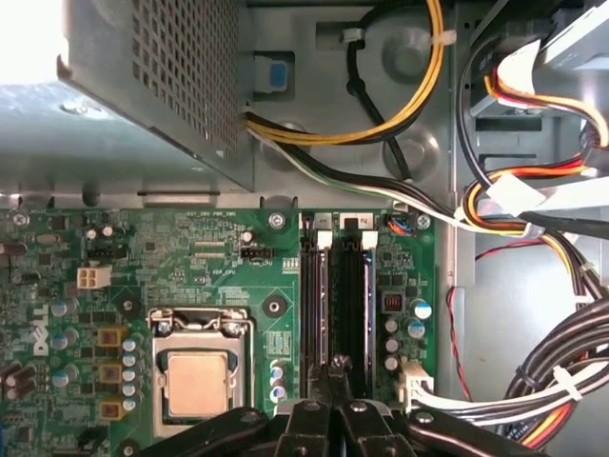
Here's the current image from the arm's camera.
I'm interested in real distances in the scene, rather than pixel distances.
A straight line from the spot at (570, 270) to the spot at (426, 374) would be 7.3 centimeters long.
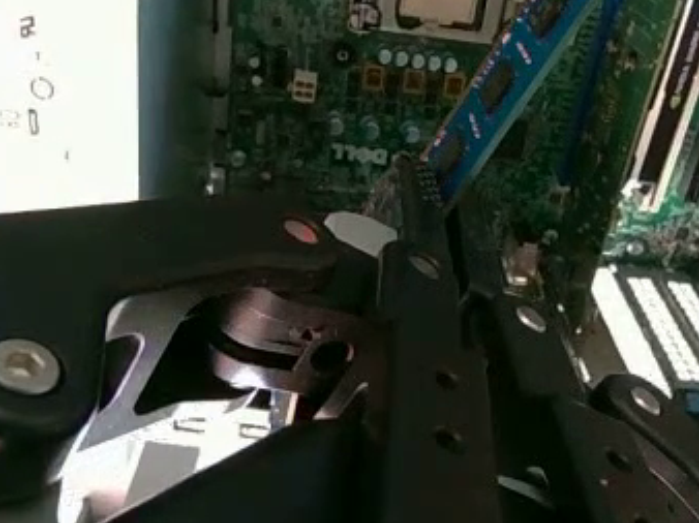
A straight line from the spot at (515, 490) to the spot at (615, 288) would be 32.4 centimeters long.
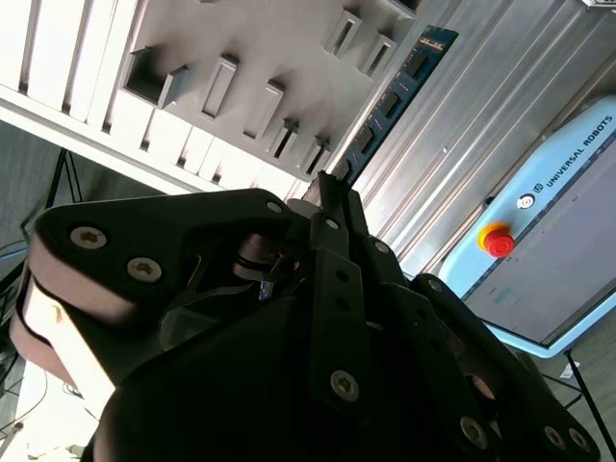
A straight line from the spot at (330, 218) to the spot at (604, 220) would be 42.6 centimeters long.
